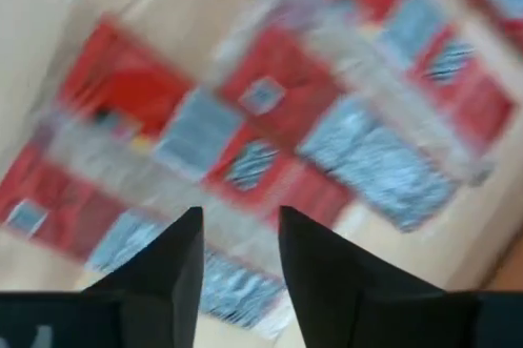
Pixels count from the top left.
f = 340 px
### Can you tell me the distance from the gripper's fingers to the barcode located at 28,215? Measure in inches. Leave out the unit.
4.1

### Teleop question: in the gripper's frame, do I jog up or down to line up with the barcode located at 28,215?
down

